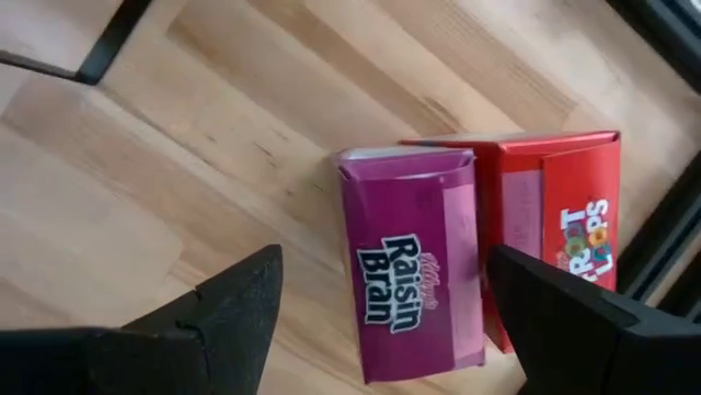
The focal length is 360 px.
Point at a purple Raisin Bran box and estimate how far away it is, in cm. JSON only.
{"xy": [408, 185], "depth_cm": 9.5}
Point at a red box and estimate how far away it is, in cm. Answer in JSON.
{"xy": [546, 176], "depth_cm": 10.8}
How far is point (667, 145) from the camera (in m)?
0.248
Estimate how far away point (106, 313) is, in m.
0.218
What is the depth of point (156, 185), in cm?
21.0
